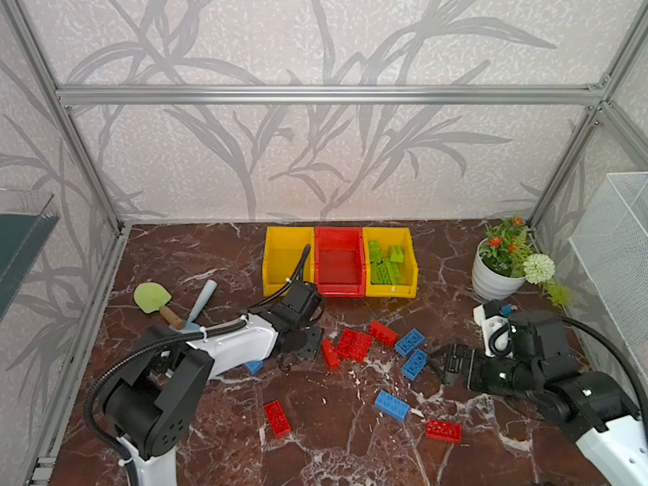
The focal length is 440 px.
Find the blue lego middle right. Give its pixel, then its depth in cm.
(413, 367), 93.4 cm
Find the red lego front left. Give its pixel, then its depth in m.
(275, 412), 0.873 m
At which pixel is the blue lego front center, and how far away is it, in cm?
(391, 405), 88.6 cm
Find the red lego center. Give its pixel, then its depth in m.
(353, 345), 0.968 m
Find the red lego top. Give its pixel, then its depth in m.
(379, 331), 0.986 m
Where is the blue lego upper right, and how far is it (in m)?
(405, 345), 0.966 m
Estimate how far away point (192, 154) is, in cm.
110.0
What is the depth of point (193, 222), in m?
1.249
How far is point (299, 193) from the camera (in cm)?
120.0
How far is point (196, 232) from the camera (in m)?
1.215
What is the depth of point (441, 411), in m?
0.895
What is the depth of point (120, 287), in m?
1.096
